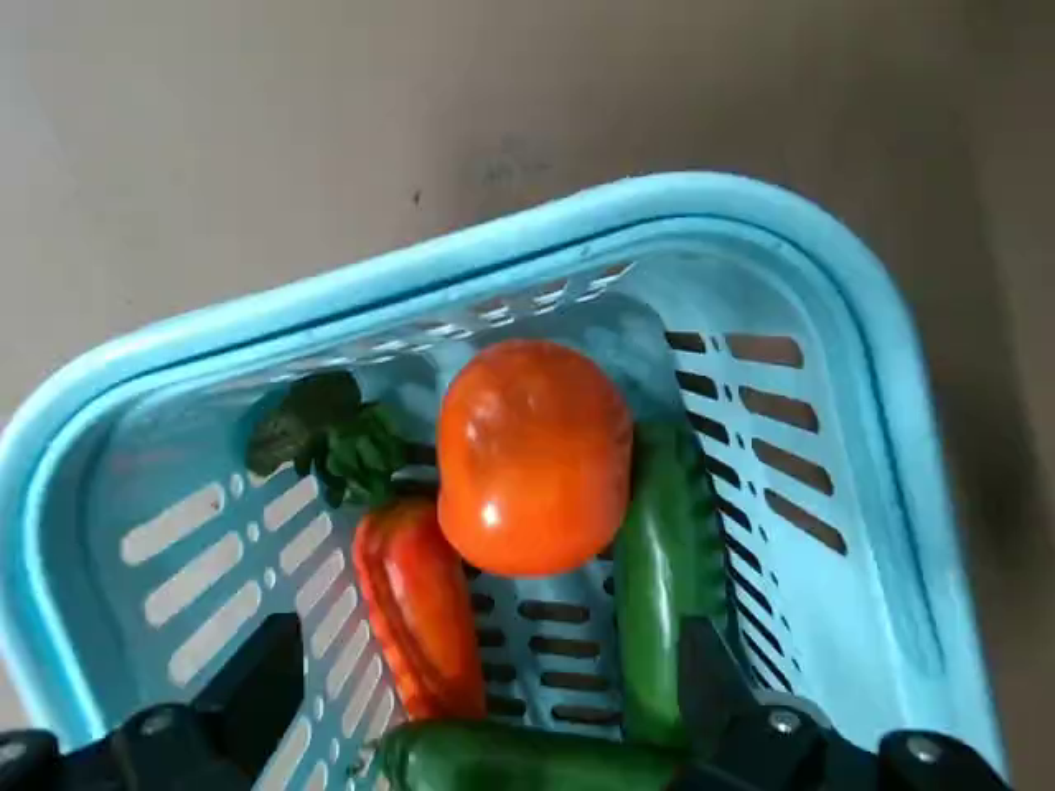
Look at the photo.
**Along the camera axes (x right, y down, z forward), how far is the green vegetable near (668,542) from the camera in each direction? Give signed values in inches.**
(2.1, 2.2, 9.8)

